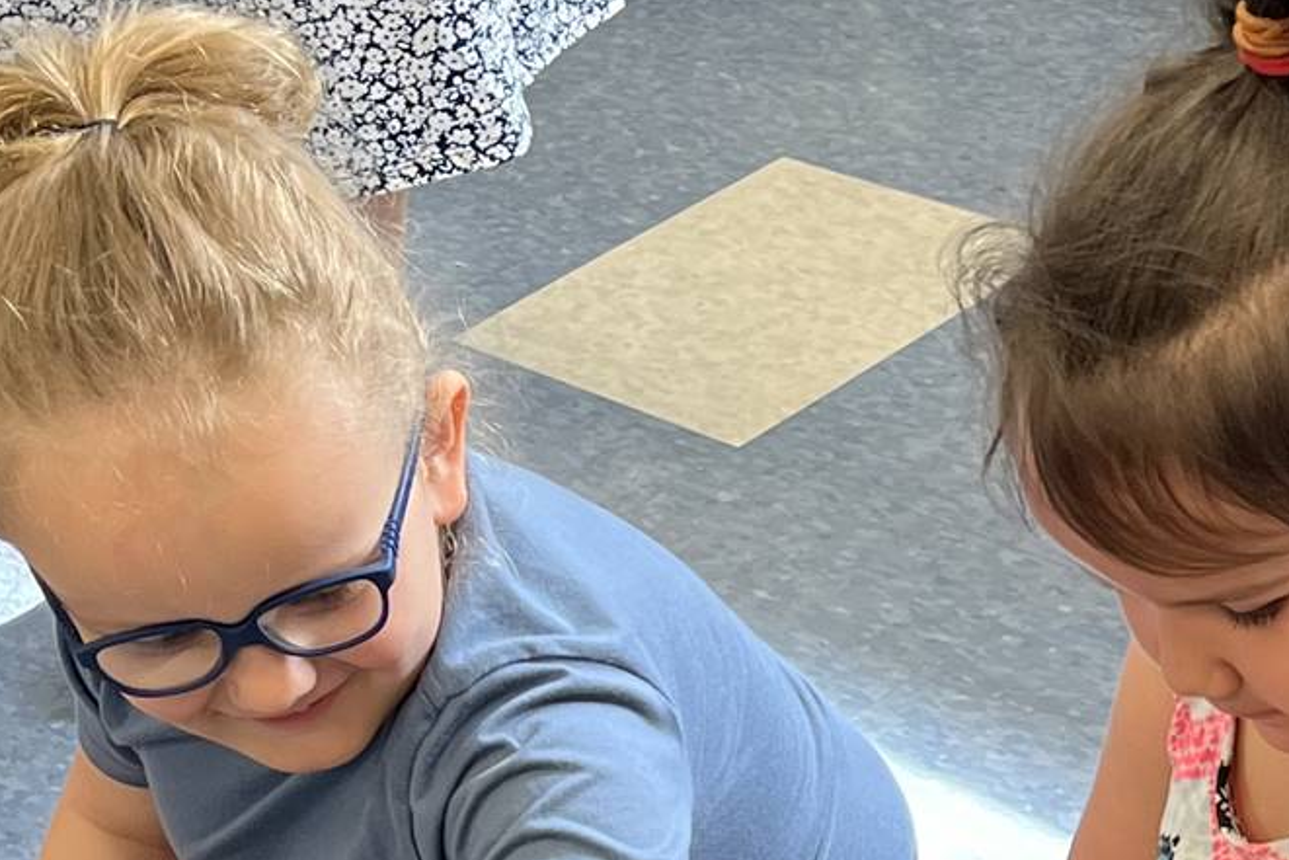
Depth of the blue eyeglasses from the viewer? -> 1.43m
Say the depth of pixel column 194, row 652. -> 1.43m
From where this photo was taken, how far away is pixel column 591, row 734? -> 1.48m
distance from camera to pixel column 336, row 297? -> 1.43m
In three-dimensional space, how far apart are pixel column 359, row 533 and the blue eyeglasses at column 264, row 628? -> 0.04m
